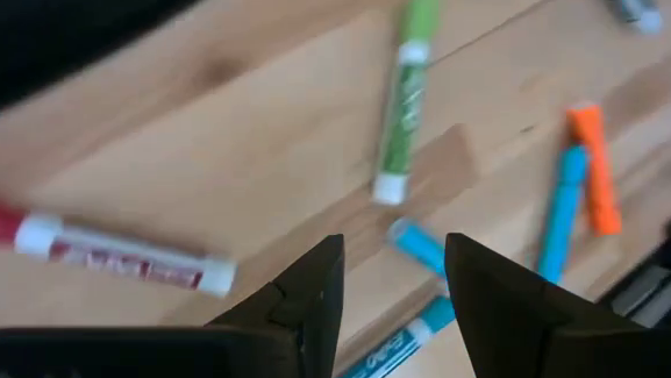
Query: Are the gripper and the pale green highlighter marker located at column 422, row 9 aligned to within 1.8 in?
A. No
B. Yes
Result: A
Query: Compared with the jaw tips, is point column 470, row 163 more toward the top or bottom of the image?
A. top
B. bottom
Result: A
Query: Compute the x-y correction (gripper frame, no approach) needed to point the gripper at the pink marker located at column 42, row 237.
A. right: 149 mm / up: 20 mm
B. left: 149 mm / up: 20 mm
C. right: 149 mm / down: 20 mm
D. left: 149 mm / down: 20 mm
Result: D
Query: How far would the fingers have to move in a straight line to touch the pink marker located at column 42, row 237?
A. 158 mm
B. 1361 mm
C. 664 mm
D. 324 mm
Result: A
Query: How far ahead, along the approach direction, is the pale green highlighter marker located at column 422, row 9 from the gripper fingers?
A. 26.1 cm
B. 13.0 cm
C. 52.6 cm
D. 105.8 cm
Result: B
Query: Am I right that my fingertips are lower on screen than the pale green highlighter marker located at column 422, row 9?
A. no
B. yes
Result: B
